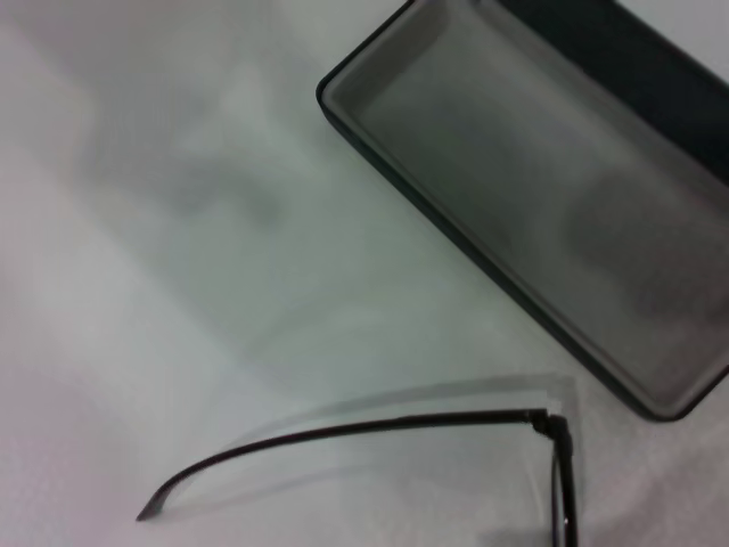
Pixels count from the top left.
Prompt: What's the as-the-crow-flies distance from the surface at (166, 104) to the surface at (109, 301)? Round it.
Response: 9 cm

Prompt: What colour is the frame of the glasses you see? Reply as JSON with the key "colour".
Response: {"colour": "black"}

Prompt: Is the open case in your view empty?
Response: Yes, there is nothing inside the part of the case that you can see.

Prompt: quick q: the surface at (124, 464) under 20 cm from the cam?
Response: no

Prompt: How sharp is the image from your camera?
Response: Somewhat soft and blurry

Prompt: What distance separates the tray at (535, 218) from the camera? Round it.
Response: 25 cm

